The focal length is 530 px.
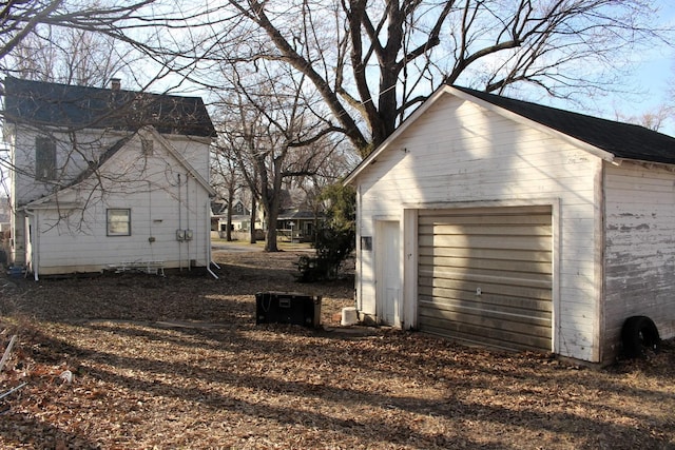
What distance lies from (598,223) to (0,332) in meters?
9.10

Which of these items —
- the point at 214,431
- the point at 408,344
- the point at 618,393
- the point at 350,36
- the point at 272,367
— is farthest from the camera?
the point at 350,36

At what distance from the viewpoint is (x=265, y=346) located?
9.27 metres

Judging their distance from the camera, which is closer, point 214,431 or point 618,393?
point 214,431

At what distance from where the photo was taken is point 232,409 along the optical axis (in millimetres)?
5969

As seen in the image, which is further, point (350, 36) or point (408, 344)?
point (350, 36)

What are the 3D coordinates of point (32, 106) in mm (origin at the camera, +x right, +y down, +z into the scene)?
(-3868, -1497, 6758)

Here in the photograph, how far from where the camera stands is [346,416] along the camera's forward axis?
584 cm

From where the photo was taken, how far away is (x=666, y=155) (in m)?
8.91

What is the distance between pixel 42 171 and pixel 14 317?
12.4 ft

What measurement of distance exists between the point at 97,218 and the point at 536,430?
17404mm

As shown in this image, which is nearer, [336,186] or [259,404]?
[259,404]

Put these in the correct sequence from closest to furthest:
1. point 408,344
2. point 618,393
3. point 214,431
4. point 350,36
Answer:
point 214,431 < point 618,393 < point 408,344 < point 350,36

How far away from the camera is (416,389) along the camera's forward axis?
275 inches

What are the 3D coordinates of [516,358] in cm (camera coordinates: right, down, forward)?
(281, 211, 839)

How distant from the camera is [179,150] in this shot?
76.0 ft

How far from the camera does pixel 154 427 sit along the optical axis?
5320mm

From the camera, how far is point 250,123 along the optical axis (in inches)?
331

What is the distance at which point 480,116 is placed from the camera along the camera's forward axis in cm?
915

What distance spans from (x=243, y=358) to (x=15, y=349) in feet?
10.4

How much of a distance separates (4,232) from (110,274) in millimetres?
15111

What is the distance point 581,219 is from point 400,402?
3865mm

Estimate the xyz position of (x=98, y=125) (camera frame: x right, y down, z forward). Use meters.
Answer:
(-2.89, -1.20, 6.45)
